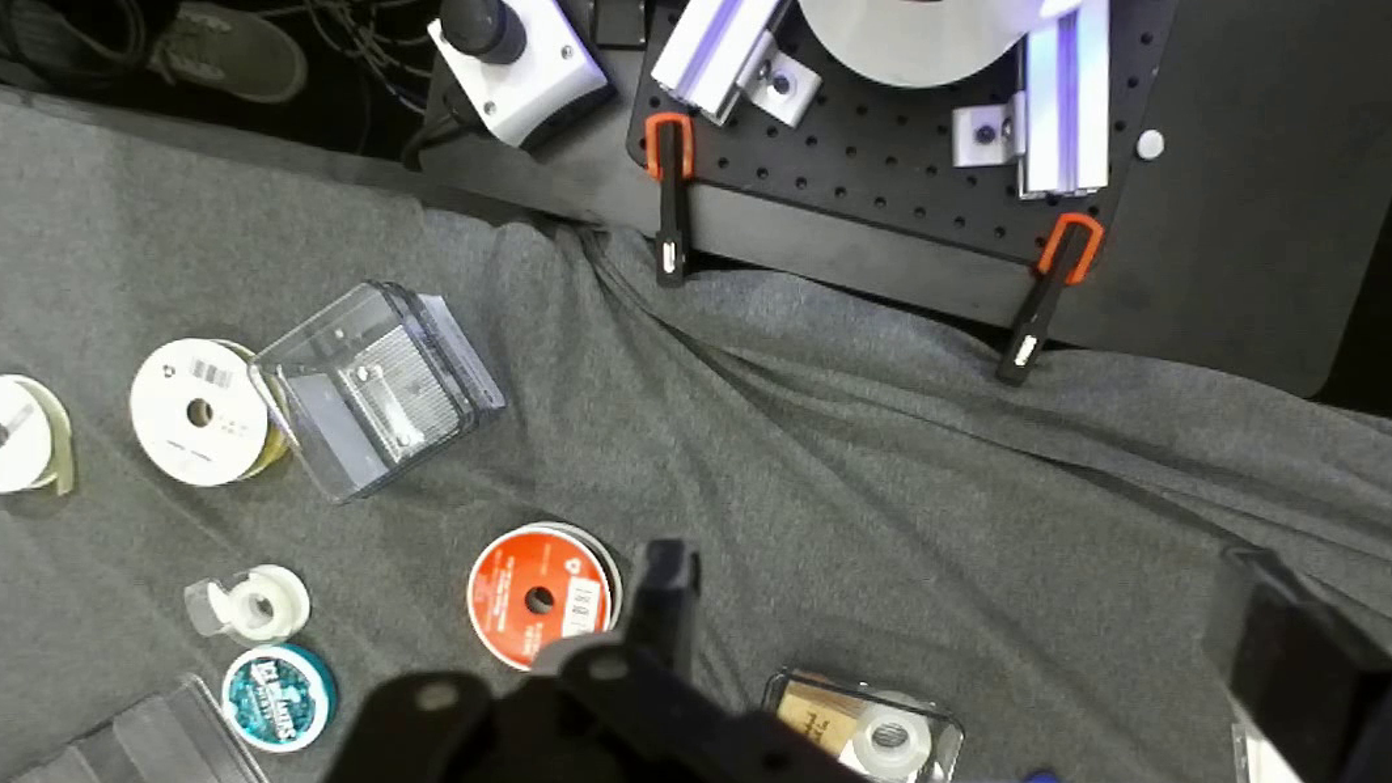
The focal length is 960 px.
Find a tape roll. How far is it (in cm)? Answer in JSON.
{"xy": [5, 417], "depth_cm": 67.9}
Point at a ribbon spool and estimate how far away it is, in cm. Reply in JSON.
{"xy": [210, 436], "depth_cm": 65.7}
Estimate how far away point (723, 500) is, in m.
0.653
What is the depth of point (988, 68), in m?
0.585
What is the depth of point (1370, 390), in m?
0.951
